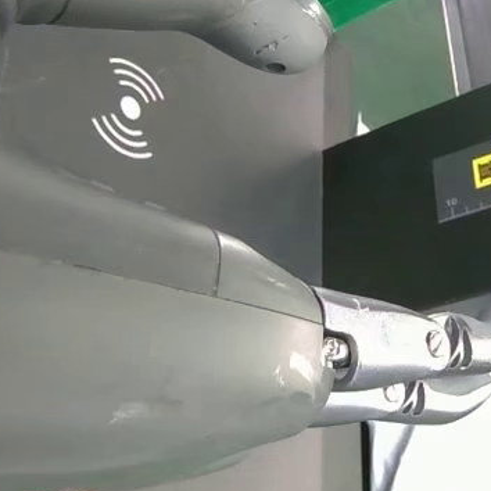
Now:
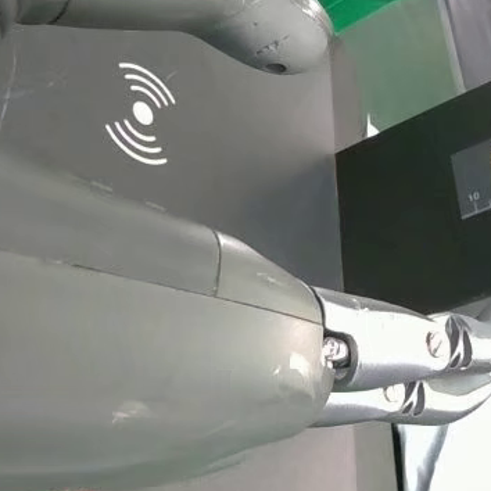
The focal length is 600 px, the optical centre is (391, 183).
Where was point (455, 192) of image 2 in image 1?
[434, 196]
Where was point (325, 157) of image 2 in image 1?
[312, 154]
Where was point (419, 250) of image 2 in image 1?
[396, 251]
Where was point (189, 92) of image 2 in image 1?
[179, 89]
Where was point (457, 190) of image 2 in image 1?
[435, 195]
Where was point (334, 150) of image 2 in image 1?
[322, 147]
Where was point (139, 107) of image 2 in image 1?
[127, 102]
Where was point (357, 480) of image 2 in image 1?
[322, 469]
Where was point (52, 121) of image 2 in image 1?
[40, 115]
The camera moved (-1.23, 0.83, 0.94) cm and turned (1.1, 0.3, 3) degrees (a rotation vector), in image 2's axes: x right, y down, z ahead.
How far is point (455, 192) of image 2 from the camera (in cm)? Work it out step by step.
In image 1: (434, 196)
Lens distortion: small
Without the rotation = (434, 196) rotated by (-1.1, -0.3, -3) degrees = (432, 205)
Parallax in x = 432 − 455 = -23 px
Pixels from centre = 432 − 391 = 41 px
Depth = (focal length × move right − pixels from centre × move ahead) ÷ parallax = (600 × (-1.23) − 41 × 0.94) ÷ (-23) = (-738 − 38.54) ÷ (-23) = -776.54 ÷ (-23) = 33.8 cm
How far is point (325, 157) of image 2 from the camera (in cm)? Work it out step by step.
In image 1: (312, 154)
Lens distortion: small
Without the rotation = (312, 154) rotated by (-1.1, -0.3, -3) degrees = (308, 170)
Parallax in x = 308 − 325 = -17 px
Pixels from centre = 308 − 391 = -83 px
Depth = (focal length × move right − pixels from centre × move ahead) ÷ parallax = (600 × (-1.23) − (-83) × 0.94) ÷ (-17) = (-738 − (-78.02)) ÷ (-17) = -659.98 ÷ (-17) = 38.8 cm
